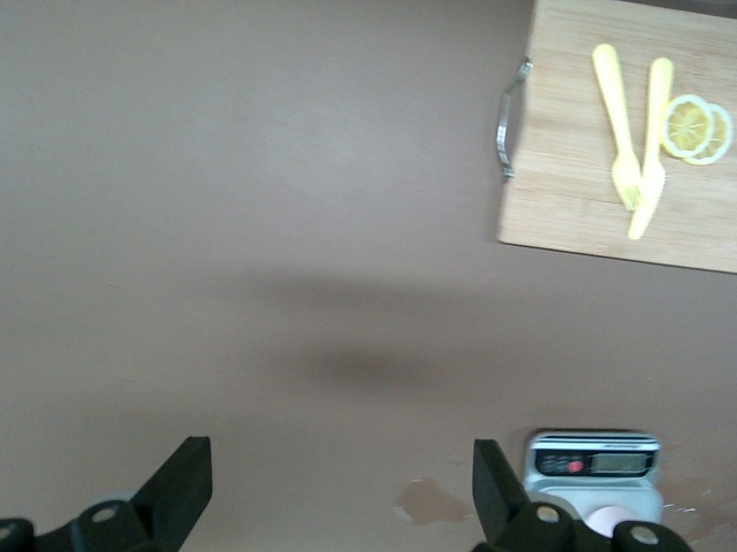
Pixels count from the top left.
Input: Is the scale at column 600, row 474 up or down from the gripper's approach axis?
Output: Shift down.
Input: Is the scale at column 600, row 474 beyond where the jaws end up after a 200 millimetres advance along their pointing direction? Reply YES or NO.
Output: YES
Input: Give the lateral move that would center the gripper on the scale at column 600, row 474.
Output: Should be 10.2 inches to the right.
